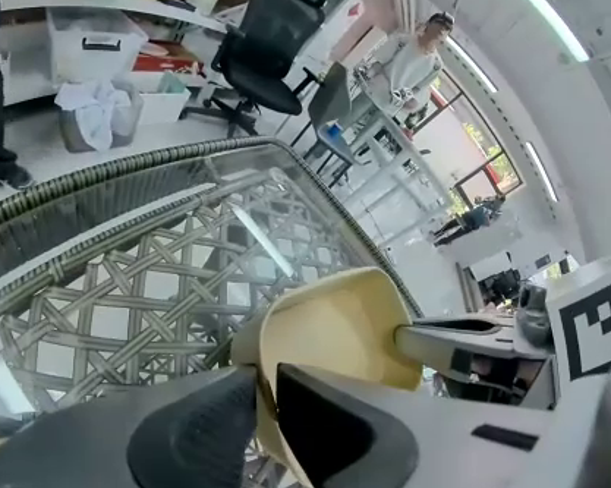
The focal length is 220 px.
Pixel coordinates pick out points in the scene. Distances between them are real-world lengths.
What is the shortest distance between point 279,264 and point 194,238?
8.6cm

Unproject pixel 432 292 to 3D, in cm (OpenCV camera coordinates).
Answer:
(171.9, 61.8, 279.6)

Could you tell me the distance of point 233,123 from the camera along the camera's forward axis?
1.322m

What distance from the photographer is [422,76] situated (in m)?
1.472

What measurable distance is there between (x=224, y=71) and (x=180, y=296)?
1325 millimetres

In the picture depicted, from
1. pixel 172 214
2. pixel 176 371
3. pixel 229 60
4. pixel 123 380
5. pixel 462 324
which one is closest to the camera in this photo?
pixel 123 380

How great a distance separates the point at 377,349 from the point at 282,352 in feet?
0.274

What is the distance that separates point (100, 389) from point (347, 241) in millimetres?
314

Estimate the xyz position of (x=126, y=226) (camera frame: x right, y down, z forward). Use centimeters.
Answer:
(-12.7, -1.5, 12.7)

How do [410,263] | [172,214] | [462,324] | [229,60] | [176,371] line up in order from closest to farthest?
1. [176,371]
2. [172,214]
3. [462,324]
4. [229,60]
5. [410,263]

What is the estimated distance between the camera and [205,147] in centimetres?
20.9

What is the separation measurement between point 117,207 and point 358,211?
2.292 meters

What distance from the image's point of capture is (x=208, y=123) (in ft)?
4.402

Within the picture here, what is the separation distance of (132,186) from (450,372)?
11.56 inches

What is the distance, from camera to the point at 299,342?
143mm

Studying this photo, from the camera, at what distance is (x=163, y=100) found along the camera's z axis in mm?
928

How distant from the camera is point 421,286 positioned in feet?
8.353

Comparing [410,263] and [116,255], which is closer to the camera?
[116,255]

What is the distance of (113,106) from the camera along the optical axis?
63.6cm

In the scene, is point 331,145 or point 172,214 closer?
point 172,214

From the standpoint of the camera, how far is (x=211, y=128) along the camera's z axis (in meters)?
1.341

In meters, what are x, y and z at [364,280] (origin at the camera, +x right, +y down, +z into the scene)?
(0.047, 0.029, 0.176)

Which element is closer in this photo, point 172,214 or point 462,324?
point 172,214
